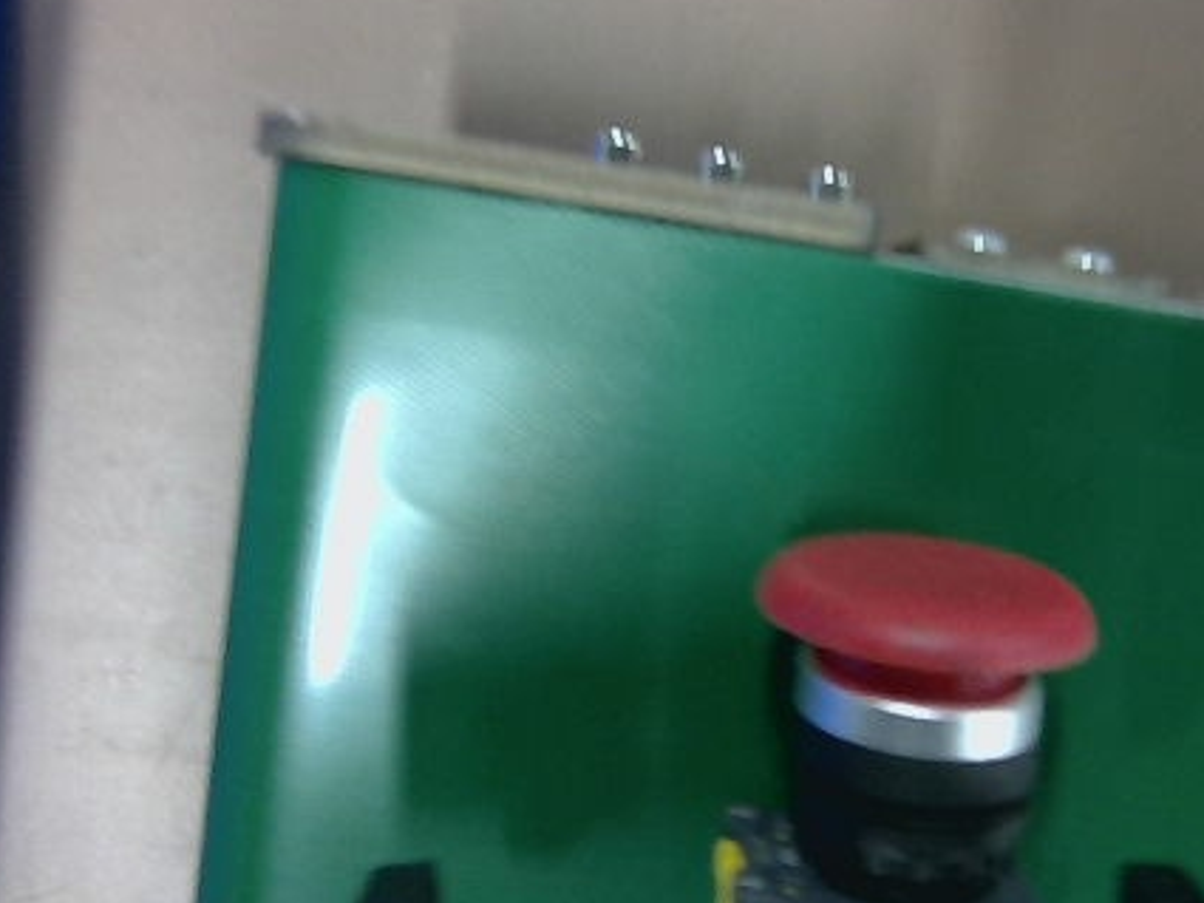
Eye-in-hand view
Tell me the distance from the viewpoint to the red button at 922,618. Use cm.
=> It's about 16.3 cm away.
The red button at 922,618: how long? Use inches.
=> Approximately 1.7 in.
